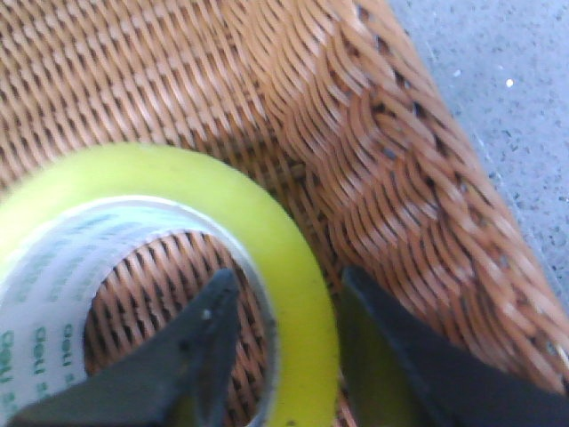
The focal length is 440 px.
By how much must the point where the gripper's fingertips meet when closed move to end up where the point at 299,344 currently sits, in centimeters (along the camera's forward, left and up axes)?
(-0.8, -0.4, -0.3)

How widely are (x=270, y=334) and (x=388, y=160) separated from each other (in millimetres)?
61

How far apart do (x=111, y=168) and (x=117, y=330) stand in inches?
2.96

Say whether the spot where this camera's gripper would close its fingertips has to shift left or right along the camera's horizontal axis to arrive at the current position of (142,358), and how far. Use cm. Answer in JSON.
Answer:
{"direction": "left", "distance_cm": 2.2}

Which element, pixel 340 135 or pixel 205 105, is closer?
pixel 340 135

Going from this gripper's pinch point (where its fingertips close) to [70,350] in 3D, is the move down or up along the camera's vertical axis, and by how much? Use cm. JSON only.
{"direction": "down", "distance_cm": 2.0}

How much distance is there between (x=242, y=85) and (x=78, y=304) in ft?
0.341

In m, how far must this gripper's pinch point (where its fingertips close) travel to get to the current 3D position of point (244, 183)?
0.038

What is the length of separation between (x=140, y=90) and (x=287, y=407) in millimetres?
139

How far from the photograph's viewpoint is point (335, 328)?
4.44 inches

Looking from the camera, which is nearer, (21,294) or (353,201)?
(21,294)

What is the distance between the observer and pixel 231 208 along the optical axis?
4.52 inches

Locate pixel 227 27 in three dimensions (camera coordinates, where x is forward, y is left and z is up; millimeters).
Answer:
(186, 25, 71)

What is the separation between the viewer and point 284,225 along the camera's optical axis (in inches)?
4.53

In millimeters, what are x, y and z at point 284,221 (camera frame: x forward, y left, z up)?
(115, 0, -7)

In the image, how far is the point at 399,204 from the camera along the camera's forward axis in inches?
5.27

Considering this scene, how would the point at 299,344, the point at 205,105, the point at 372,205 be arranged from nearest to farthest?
the point at 299,344
the point at 372,205
the point at 205,105

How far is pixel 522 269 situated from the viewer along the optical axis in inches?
4.12

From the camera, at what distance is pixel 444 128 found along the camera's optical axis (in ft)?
0.374

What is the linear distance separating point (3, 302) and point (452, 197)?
121mm

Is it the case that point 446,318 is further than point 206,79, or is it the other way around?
point 206,79

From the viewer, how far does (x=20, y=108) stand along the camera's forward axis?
18.7 centimetres

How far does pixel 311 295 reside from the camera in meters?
0.111

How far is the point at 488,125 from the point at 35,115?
0.619 ft

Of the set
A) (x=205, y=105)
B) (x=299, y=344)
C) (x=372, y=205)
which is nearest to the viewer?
(x=299, y=344)

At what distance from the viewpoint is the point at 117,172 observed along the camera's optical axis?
0.119 m

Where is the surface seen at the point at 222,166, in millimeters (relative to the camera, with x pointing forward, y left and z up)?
(119, 17, 8)
